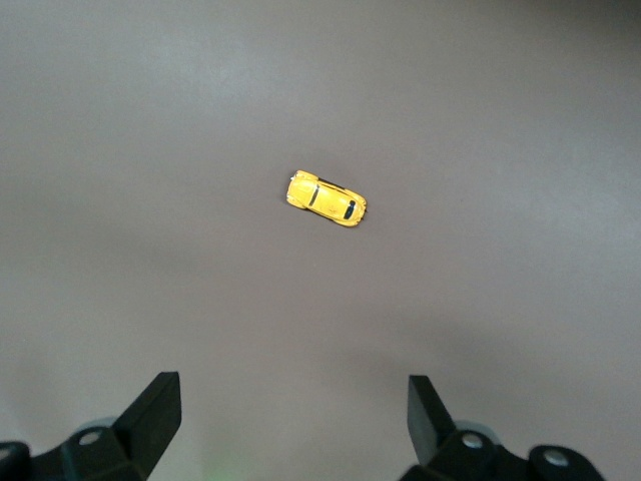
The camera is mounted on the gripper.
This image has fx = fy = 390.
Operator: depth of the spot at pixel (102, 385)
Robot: approximately 0.59 meters
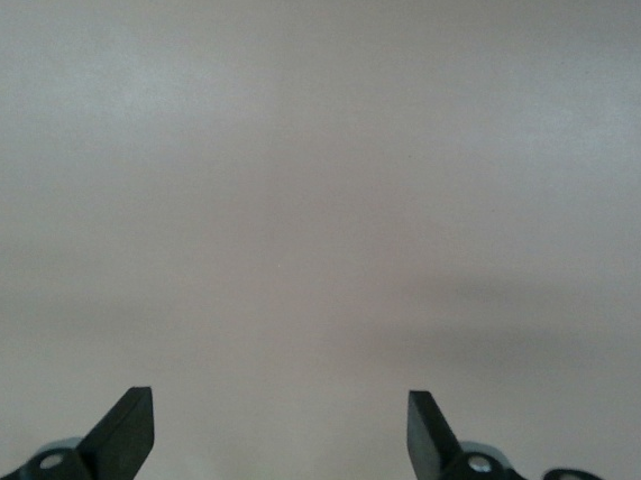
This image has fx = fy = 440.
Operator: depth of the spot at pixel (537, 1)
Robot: approximately 0.52 meters
